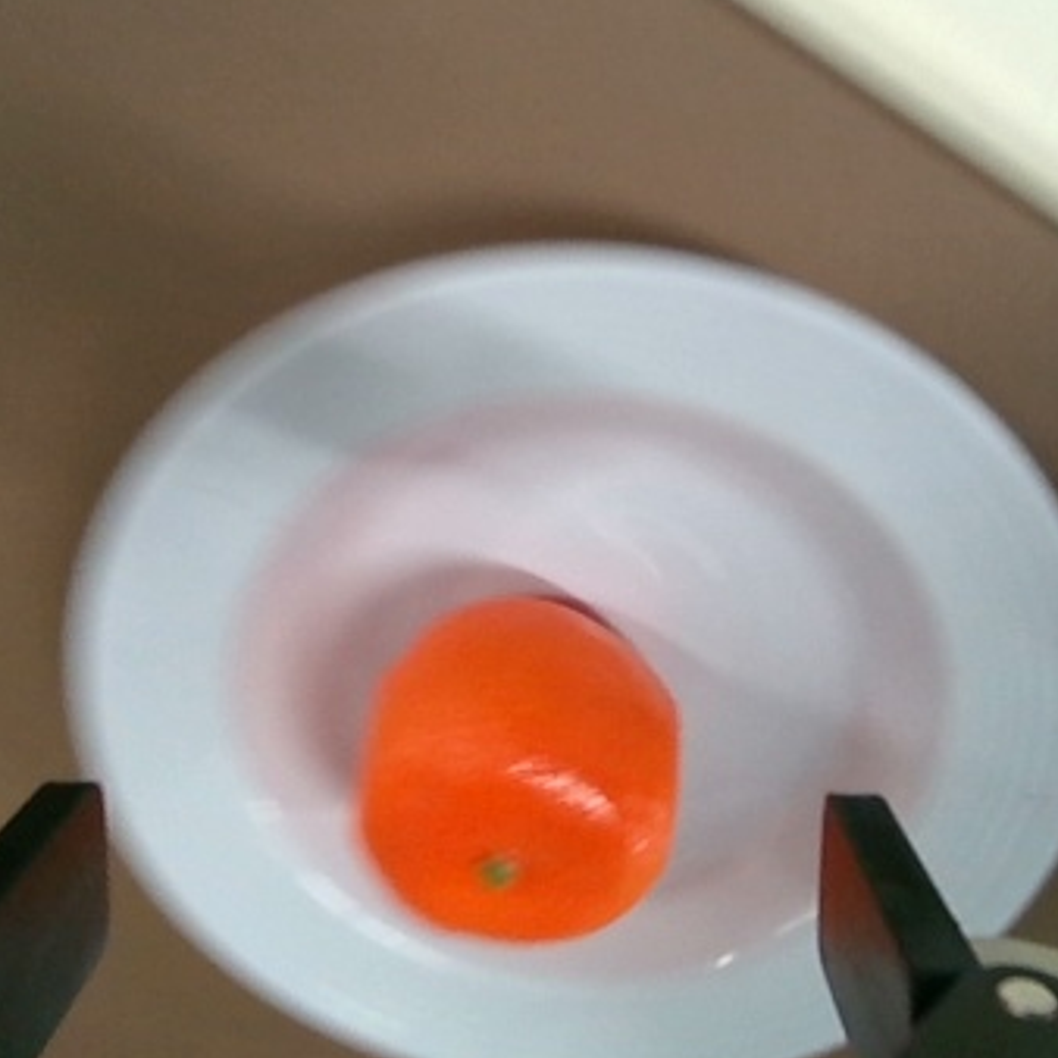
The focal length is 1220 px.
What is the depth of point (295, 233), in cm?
25.5
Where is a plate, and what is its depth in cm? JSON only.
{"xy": [674, 442], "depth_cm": 26.0}
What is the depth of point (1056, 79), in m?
0.231
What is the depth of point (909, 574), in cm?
26.0
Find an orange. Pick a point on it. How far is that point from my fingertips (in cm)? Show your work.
Where the fingertips would meet: at (465, 860), depth ≈ 16.4 cm
Orange: at (521, 746), depth ≈ 23.7 cm
Ahead = object depth - fingertip depth = 23.7 - 16.4 = 7.3 cm
Right of the fingertips ≈ 0.6 cm
Down from the fingertips ≈ 0.5 cm
Straight-line distance = sqrt(ahead^2 + right^2 + down^2) = sqrt(7.3^2 + 0.6^2 + 0.5^2) = 7.3 cm
